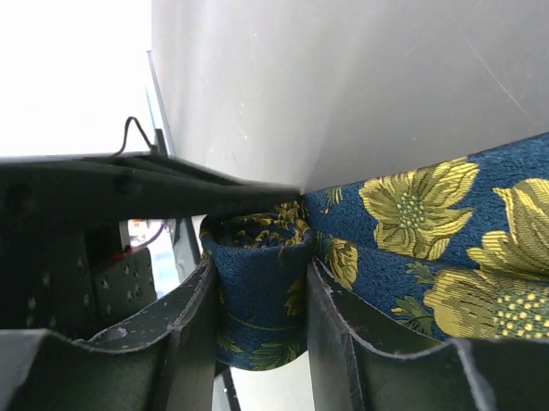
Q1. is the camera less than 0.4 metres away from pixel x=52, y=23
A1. No.

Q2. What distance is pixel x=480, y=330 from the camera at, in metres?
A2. 0.082 metres.

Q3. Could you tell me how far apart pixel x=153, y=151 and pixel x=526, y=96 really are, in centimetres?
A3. 57.7 centimetres.

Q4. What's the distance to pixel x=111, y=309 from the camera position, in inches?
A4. 6.0 inches.

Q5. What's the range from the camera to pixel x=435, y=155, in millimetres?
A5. 101 millimetres.

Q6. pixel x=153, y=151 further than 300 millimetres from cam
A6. Yes.

